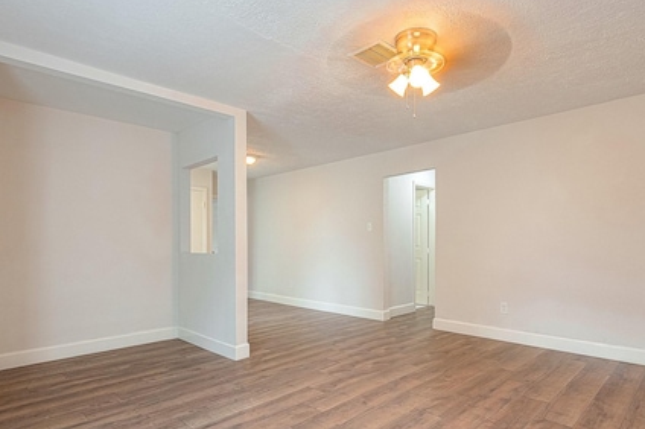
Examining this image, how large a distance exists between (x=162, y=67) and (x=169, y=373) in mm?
2493

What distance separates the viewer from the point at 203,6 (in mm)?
2242

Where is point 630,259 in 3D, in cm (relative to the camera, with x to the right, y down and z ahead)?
(284, 42, 336)

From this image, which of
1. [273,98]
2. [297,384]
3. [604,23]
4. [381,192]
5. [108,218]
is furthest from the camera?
[381,192]

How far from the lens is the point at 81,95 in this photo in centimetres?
352

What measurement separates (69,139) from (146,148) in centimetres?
73

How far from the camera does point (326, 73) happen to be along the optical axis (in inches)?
120

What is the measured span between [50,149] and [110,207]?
74 cm

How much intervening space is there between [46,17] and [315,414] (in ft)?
9.52

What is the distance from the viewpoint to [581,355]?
11.6ft

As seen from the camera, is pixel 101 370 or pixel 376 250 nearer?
pixel 101 370

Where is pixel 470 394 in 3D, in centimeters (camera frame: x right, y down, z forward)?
(110, 134, 269)

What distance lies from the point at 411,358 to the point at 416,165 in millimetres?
2606

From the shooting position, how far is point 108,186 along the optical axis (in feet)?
14.0

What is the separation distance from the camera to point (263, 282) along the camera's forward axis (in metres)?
7.53

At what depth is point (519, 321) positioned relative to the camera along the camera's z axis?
4043 mm

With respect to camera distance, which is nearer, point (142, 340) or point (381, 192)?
point (142, 340)

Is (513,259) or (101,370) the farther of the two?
(513,259)

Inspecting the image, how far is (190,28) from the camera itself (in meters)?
2.46

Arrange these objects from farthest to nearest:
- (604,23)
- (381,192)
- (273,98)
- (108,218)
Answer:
1. (381,192)
2. (108,218)
3. (273,98)
4. (604,23)

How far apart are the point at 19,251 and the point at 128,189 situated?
3.79 feet

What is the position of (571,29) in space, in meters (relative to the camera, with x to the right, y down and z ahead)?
(1.53, -1.12, 2.37)

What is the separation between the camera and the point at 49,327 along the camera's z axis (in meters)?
3.79
